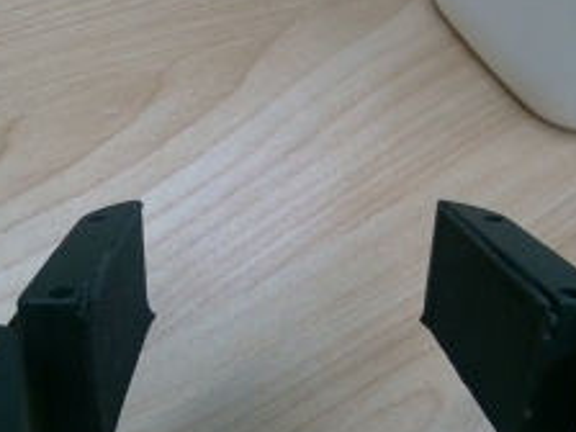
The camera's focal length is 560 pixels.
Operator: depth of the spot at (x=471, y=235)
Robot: 3.8 inches
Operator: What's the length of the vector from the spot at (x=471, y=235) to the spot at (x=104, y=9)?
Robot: 6.5 inches
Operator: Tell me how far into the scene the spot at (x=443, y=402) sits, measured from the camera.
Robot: 5.3 inches
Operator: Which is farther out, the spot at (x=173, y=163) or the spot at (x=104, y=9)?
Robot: the spot at (x=104, y=9)
